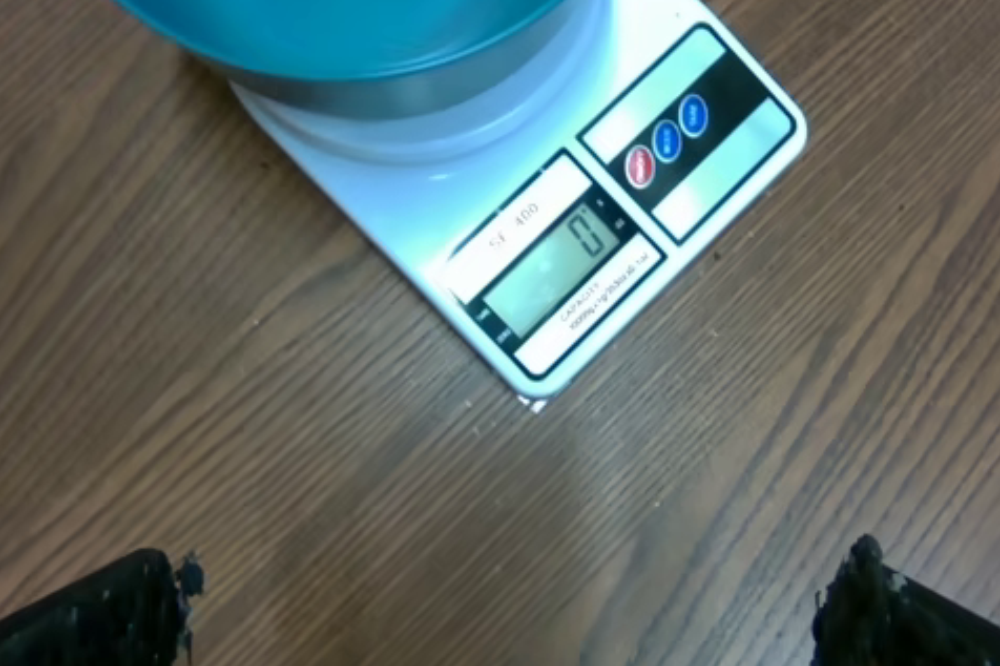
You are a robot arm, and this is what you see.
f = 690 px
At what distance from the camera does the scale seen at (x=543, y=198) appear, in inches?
9.8 inches.
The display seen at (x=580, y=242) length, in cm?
5.2 centimetres.
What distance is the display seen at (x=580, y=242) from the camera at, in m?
0.250 metres.
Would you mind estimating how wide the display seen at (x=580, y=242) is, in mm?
21 millimetres.
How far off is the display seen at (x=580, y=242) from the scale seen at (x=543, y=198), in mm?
21 millimetres.
